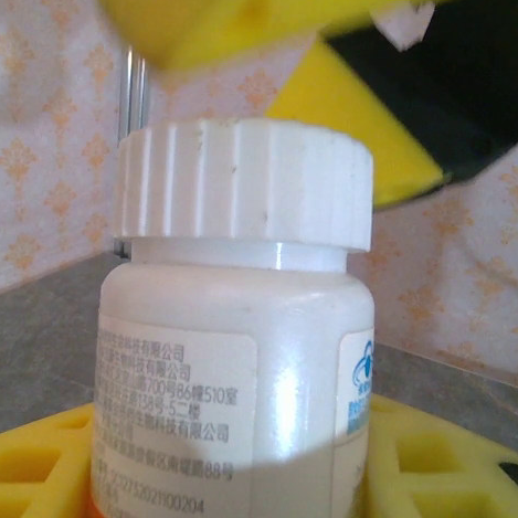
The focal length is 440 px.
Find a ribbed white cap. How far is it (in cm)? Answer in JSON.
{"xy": [270, 180], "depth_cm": 5.5}
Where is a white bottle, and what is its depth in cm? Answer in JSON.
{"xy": [233, 380], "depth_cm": 5.3}
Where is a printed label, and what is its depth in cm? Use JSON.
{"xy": [175, 390], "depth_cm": 5.5}
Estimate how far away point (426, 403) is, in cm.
44.7
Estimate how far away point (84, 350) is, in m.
0.459
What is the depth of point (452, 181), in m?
0.128
